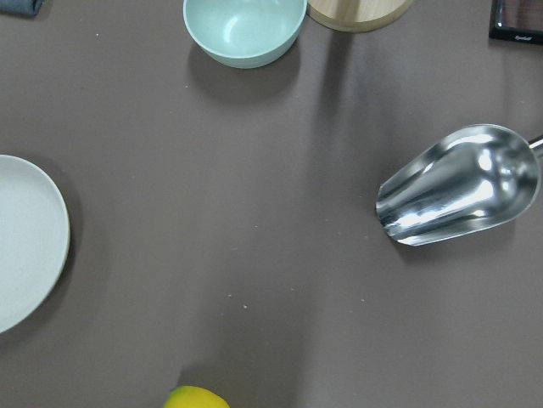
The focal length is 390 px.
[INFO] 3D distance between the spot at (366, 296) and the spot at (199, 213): 195 millimetres
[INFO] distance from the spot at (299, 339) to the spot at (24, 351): 292 millimetres
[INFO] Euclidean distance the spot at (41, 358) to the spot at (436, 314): 406 millimetres
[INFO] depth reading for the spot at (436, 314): 380 millimetres
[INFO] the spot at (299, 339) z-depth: 388 millimetres
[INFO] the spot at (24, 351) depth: 413 millimetres
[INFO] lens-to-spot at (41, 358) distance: 410 millimetres
